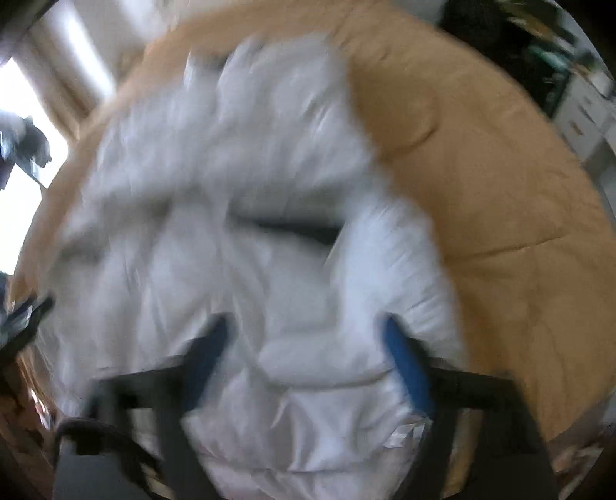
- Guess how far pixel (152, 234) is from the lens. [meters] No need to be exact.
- 0.26 m
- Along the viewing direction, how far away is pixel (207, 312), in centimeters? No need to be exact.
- 19 cm
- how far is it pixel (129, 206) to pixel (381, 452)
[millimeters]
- 431 mm
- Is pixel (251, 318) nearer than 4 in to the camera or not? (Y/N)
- N
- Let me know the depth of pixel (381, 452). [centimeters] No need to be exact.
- 11 cm
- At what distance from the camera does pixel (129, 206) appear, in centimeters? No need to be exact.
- 29 cm
